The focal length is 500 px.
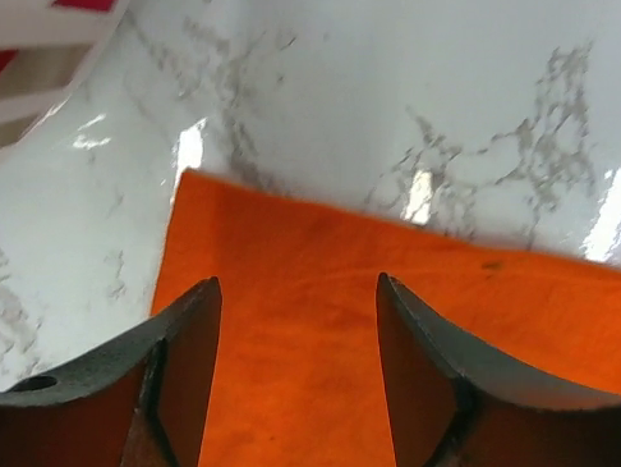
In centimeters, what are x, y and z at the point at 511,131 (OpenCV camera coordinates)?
(6.4, -3.2, 15.9)

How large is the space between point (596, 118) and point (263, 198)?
10.8 centimetres

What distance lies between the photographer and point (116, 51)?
147 mm

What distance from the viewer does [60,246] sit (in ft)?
0.555

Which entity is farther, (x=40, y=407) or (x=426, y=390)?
(x=426, y=390)

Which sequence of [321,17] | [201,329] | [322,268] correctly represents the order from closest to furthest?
[201,329], [321,17], [322,268]

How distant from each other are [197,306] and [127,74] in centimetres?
7.9

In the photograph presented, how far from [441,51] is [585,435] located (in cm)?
12.8

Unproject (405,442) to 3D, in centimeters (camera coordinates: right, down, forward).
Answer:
(2.1, 4.5, 10.9)

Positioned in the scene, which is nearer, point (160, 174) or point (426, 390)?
point (426, 390)

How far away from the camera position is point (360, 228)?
0.169 m

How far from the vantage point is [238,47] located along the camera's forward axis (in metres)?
0.148

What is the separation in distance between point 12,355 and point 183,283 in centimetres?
7.4

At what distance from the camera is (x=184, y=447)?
4.15 inches

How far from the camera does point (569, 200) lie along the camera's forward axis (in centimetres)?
16.7

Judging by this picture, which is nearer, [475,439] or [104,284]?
[475,439]

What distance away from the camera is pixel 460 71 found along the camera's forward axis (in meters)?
0.152

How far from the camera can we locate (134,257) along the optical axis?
6.75 inches

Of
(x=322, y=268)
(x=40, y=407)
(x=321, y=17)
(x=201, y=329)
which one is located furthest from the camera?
(x=322, y=268)

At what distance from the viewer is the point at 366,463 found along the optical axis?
204 mm

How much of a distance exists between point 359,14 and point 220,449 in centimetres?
16.7

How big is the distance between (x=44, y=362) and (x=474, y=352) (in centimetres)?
16.4

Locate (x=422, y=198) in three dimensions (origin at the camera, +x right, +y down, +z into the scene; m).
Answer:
(0.037, -0.011, 0.166)
